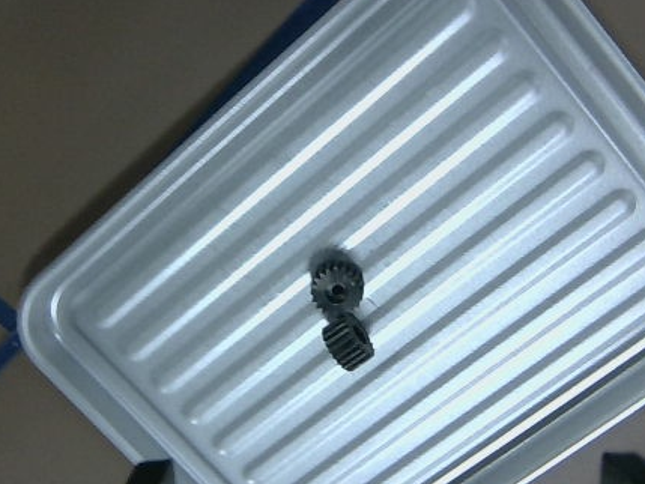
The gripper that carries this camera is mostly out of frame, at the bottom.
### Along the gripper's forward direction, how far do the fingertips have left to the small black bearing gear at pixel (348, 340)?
5 in.

